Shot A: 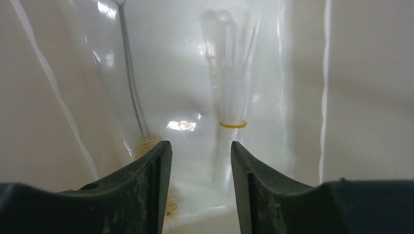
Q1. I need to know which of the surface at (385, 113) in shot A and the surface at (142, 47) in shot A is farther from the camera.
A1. surface at (142, 47) in shot A

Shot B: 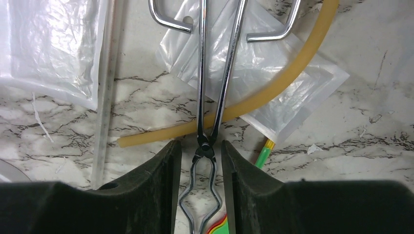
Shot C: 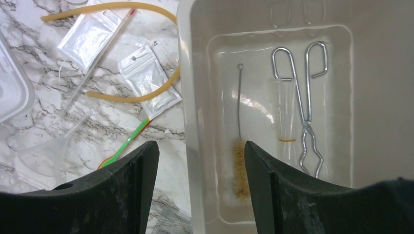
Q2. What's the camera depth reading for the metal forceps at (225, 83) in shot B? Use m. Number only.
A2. 0.126

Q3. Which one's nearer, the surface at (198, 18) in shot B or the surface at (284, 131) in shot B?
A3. surface at (198, 18) in shot B

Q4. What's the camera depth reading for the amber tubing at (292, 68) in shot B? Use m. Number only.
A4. 0.116

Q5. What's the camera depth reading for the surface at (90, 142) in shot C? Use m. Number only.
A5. 0.338

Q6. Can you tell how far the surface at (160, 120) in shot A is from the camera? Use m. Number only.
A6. 0.187

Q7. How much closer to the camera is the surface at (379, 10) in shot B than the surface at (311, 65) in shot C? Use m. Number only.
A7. 0.190

